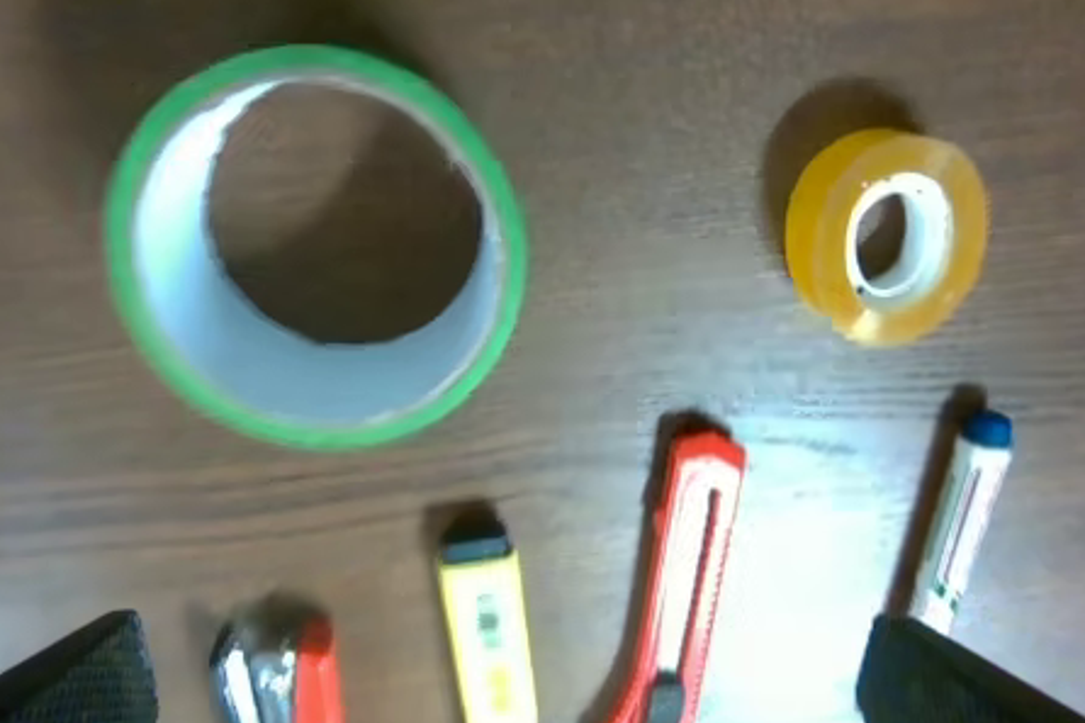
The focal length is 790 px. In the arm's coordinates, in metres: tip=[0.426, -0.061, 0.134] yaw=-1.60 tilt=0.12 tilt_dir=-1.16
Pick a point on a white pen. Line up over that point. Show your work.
White pen: at (952, 524)
Spot straight below the gripper: (471, 360)
Offset right in the image ≈ 0.161 m
Offset up in the image ≈ -0.078 m
Image right, in the arm's axes = (cos(yaw), sin(yaw)) = (cos(-1.60), sin(-1.60)) = (-0.029, -1.000)
Image up, in the arm's axes = (-sin(yaw), cos(yaw)) = (1.000, -0.029)
Move = offset right × image right + offset up × image up = 0.161 × (-0.029, -1.000) + (-0.078) × (1.000, -0.029) = (-0.083, -0.159) m
Goal = tip + move = (0.426, -0.061) + (-0.083, -0.159) = (0.343, -0.220) m
Distance to move = √((-0.083)² + (-0.159)²) = 0.179 m
Lined up before the move (within 0.02 m)? 0.179 ≥ 0.02, so no
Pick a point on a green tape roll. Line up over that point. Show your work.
Green tape roll: at (319, 244)
Spot straight below the gripper: (471, 360)
Offset right in the image ≈ -0.040 m
Offset up in the image ≈ 0.017 m
Image right, in the arm's axes = (cos(yaw), sin(yaw)) = (cos(-1.60), sin(-1.60)) = (-0.029, -1.000)
Image up, in the arm's axes = (-sin(yaw), cos(yaw)) = (1.000, -0.029)
Move = offset right × image right + offset up × image up = -0.040 × (-0.029, -1.000) + 0.017 × (1.000, -0.029) = (0.018, 0.040) m
Goal = tip + move = (0.426, -0.061) + (0.018, 0.040) = (0.444, -0.021) m
Distance to move = √(0.018² + 0.040²) = 0.044 m
Lined up before the move (within 0.02 m)? 0.044 ≥ 0.02, so no
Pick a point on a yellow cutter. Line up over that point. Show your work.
Yellow cutter: at (490, 656)
Spot straight below the gripper: (471, 360)
Offset right in the image ≈ 0.007 m
Offset up in the image ≈ -0.120 m
Image right, in the arm's axes = (cos(yaw), sin(yaw)) = (cos(-1.60), sin(-1.60)) = (-0.029, -1.000)
Image up, in the arm's axes = (-sin(yaw), cos(yaw)) = (1.000, -0.029)
Move = offset right × image right + offset up × image up = 0.007 × (-0.029, -1.000) + (-0.120) × (1.000, -0.029) = (-0.120, -0.004) m
Goal = tip + move = (0.426, -0.061) + (-0.120, -0.004) = (0.306, -0.065) m
Distance to move = √((-0.120)² + (-0.004)²) = 0.120 m
Lined up before the move (within 0.02 m)? 0.120 ≥ 0.02, so no
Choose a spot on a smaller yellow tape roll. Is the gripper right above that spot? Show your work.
Smaller yellow tape roll: at (886, 234)
Spot straight below the gripper: (471, 360)
Offset right in the image ≈ 0.125 m
Offset up in the image ≈ 0.018 m
Image right, in the arm's axes = (cos(yaw), sin(yaw)) = (cos(-1.60), sin(-1.60)) = (-0.029, -1.000)
Image up, in the arm's axes = (-sin(yaw), cos(yaw)) = (1.000, -0.029)
Move = offset right × image right + offset up × image up = 0.125 × (-0.029, -1.000) + 0.018 × (1.000, -0.029) = (0.014, -0.126) m
Goal = tip + move = (0.426, -0.061) + (0.014, -0.126) = (0.440, -0.187) m
Distance to move = √(0.014² + (-0.126)²) = 0.127 m
Lined up (within 0.02 m)? 0.127 ≥ 0.02, so no
